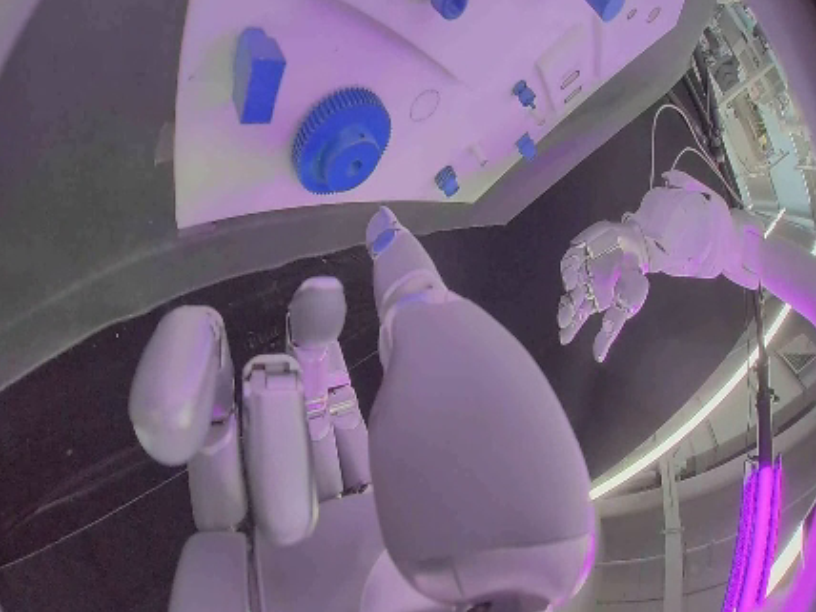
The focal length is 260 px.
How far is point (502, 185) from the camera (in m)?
0.399
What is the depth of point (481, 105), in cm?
17.9
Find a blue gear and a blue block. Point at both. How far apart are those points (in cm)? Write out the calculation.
Blue gear: at (344, 138), depth ≈ 12.6 cm
Blue block: at (262, 82), depth ≈ 6.6 cm
Offset in the image plane ≈ 2.7 cm
Depth offset = 12.6 - 6.6 = 6.0 cm
Distance = √(offset in the image plane² + depth offset²) = √(2.7² + 6.0²) = 6.6 cm
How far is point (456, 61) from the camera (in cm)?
12.6
